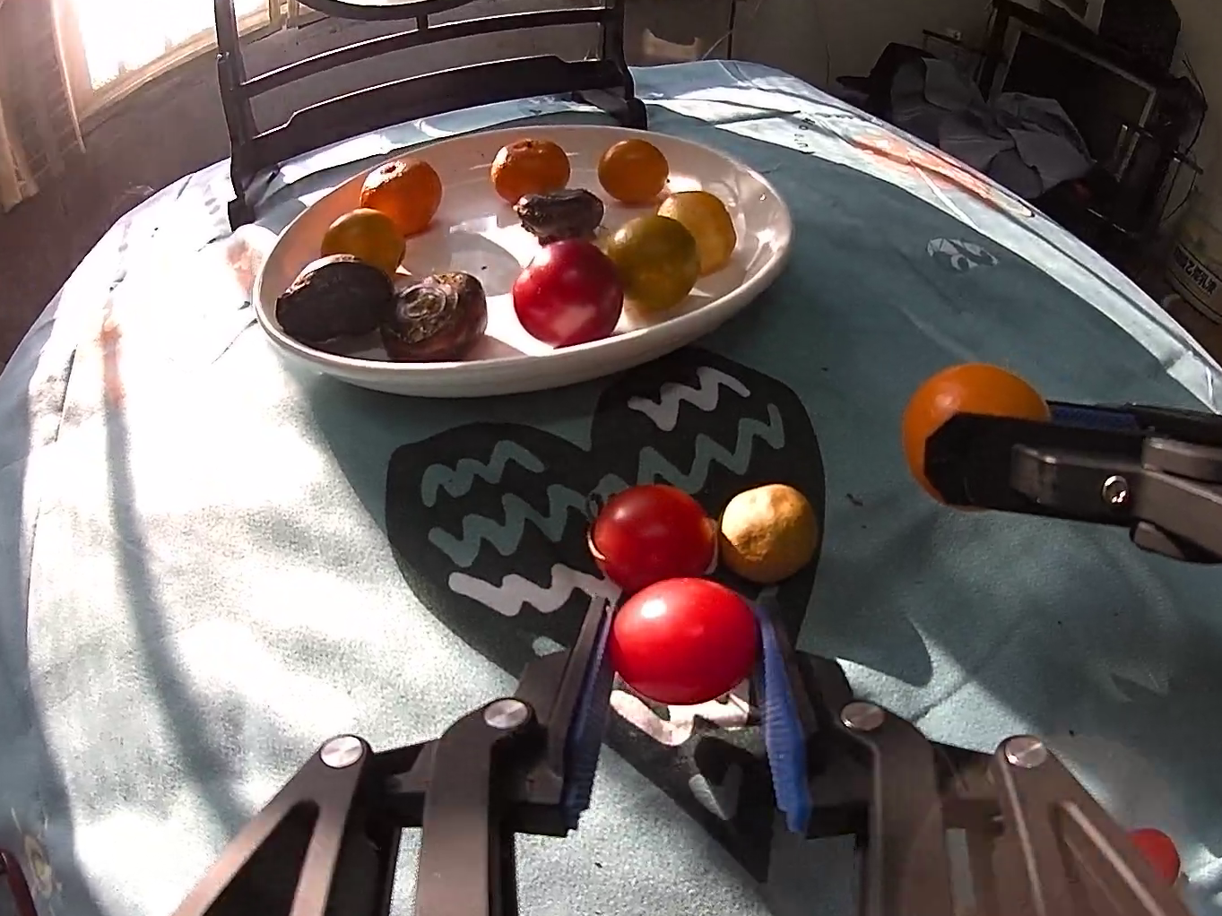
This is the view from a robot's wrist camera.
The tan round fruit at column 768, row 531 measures 3 centimeters across.
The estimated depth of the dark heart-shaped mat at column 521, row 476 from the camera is 17 centimeters.
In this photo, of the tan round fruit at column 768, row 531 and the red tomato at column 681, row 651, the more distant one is the tan round fruit.
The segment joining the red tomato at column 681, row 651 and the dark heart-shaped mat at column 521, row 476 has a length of 9 centimeters.
